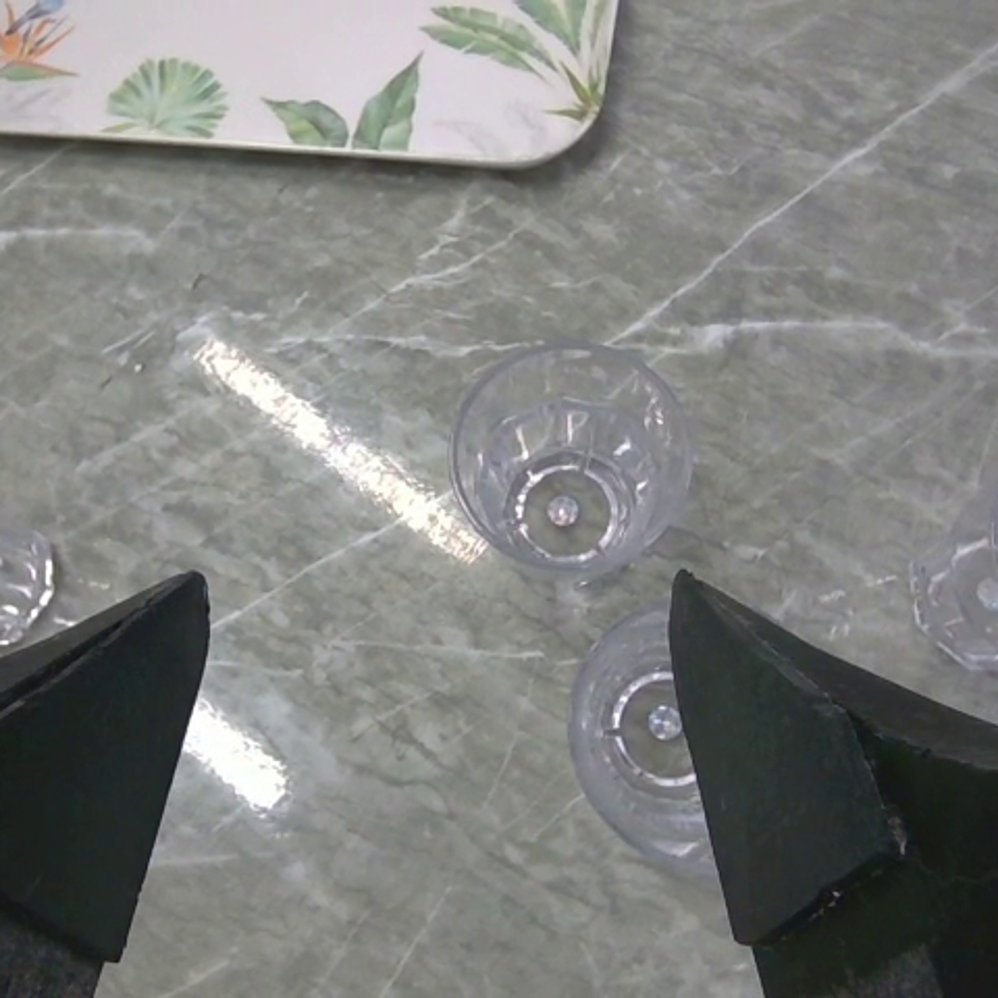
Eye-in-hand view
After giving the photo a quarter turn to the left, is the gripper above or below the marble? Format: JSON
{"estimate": "below"}
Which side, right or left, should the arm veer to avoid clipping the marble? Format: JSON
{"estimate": "left"}
